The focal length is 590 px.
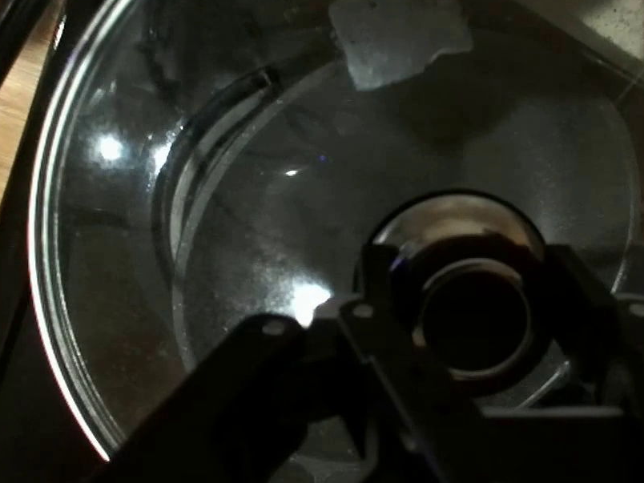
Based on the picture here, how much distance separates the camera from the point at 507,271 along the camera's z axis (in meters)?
0.151

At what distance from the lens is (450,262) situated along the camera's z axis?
0.498 ft

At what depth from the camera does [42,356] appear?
368 millimetres

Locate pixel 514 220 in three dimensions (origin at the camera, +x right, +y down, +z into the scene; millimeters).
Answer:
(53, -6, 159)

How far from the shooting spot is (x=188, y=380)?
0.104m

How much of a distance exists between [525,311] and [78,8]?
26.0 cm

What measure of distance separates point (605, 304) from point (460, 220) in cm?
4.4

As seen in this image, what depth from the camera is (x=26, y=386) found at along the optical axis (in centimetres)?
37.3

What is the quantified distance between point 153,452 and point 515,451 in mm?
52

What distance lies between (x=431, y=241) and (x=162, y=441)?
0.290 feet

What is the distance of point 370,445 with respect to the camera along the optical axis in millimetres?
105

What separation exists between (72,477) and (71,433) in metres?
0.036

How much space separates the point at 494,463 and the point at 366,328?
48 millimetres

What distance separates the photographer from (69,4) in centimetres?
29.4

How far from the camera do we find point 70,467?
0.402m

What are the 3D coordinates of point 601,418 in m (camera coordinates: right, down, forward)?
(0.046, 0.029, 0.093)

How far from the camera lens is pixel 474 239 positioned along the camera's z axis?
15.3cm

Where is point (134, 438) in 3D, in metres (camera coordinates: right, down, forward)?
(-0.028, 0.030, 0.092)
